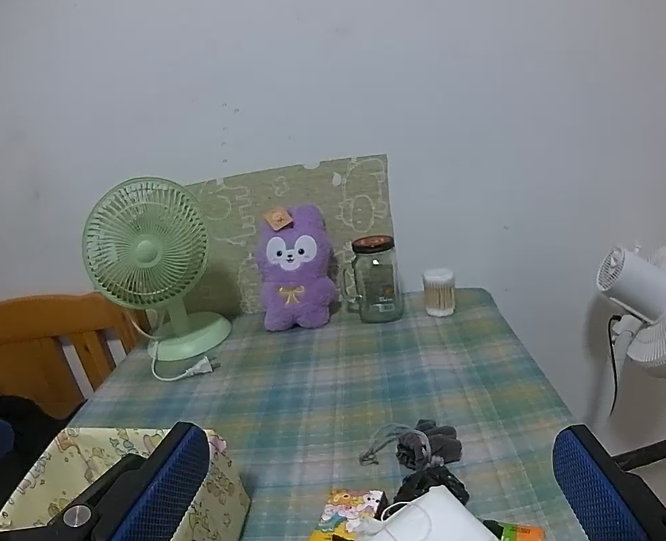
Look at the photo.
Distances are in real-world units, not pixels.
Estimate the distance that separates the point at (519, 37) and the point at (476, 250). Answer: Just about 447 mm.
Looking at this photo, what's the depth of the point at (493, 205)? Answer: About 761 mm.
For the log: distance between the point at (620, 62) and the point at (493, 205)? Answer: About 446 mm apart.
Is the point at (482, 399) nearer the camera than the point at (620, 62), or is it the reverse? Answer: The point at (482, 399) is in front.
